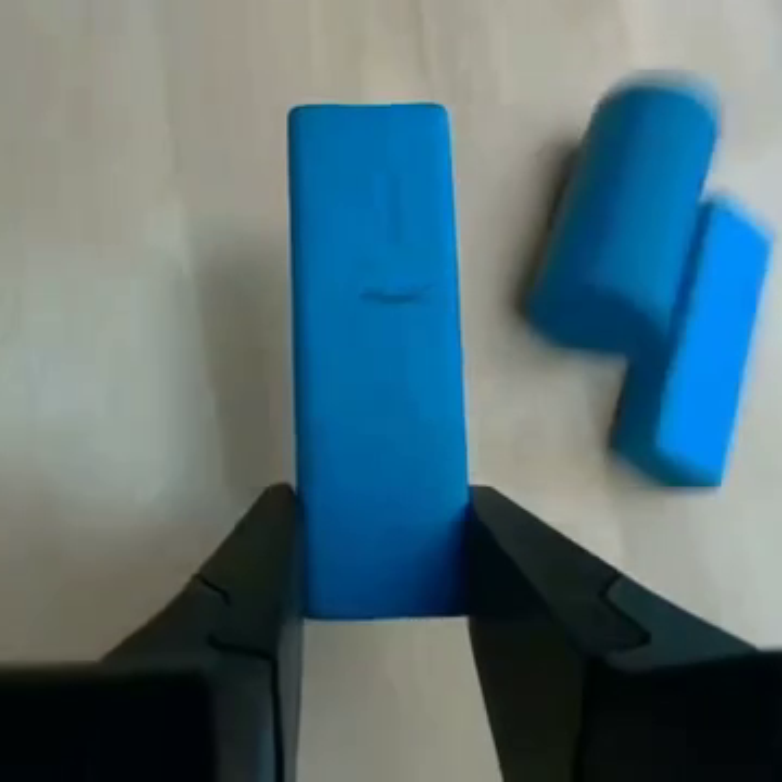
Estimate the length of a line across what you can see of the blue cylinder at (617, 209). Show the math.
Physical size ≈ 2.9 cm
Endpoints: (564, 197), (693, 228)
Size in the image = √((693 - 564)² + (228 - 197)²) = 133 px
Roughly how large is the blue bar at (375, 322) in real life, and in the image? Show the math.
Physical size ≈ 7.4 cm
Endpoints: (365, 106), (389, 618)
Size in the image = √((389 - 365)² + (618 - 106)²) = 513 px
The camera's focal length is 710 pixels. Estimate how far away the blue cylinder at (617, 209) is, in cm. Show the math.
Depth = focal length · physical size / size in the image = 710 · 2.9 / 133 = 15.5 cm
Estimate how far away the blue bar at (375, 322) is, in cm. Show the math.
Depth = focal length · physical size / size in the image = 710 · 7.4 / 513 = 10.2 cm
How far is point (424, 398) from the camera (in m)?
0.10
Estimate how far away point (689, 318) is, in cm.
17.1
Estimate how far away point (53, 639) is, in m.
0.12
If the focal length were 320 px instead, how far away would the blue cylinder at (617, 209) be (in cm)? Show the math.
Depth = focal length · physical size / size in the image = 320 · 2.9 / 133 = 7.0 cm
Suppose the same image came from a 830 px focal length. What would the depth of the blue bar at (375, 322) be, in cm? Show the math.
Depth = focal length · physical size / size in the image = 830 · 7.4 / 513 = 12.0 cm
